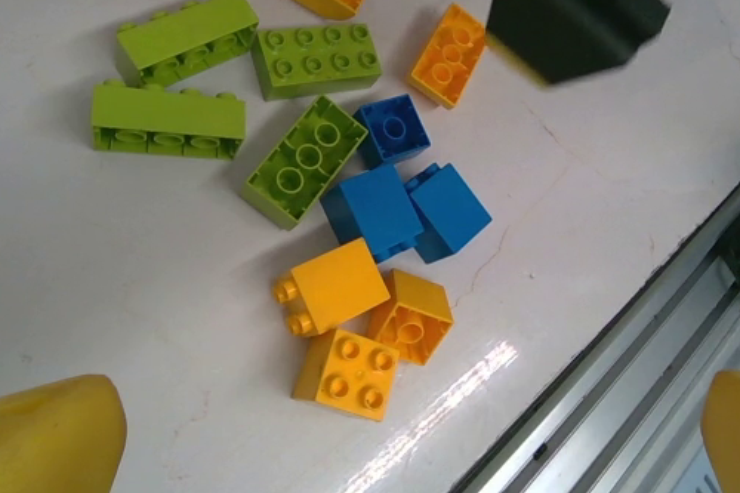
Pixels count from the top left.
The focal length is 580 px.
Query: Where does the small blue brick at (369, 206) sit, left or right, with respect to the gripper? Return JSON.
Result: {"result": "left"}
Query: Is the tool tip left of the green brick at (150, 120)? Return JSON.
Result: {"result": false}
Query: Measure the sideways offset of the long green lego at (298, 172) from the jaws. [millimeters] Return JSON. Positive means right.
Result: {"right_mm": -52}
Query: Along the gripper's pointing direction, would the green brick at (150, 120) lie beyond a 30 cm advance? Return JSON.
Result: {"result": false}
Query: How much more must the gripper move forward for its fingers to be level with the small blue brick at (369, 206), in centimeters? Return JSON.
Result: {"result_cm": 17.9}
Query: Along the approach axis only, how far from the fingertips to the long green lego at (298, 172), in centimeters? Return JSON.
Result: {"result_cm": 18.4}
